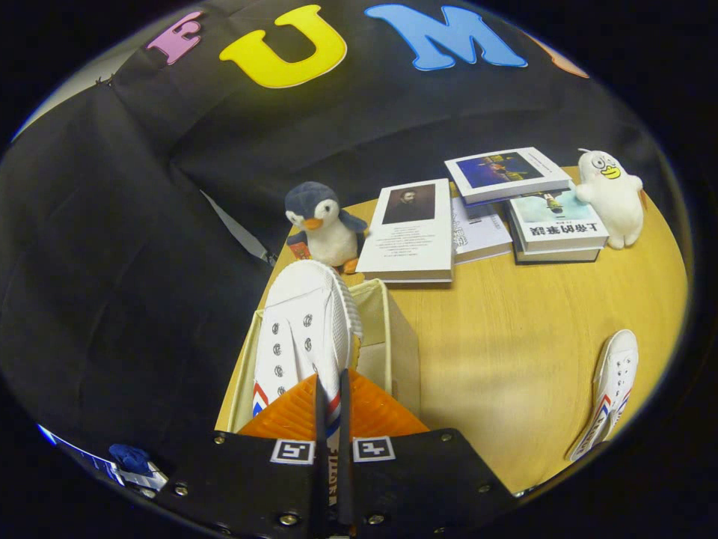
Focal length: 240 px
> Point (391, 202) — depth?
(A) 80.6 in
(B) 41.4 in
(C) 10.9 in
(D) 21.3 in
(D)
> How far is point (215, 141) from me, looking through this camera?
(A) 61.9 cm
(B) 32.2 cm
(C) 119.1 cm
(A)
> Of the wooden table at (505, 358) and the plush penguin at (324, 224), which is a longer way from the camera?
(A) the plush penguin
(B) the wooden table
(A)
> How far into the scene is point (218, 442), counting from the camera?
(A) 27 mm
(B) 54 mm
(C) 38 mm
(B)
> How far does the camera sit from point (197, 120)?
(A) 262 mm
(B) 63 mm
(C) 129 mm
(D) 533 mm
(D)
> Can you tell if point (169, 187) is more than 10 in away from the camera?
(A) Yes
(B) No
(A)
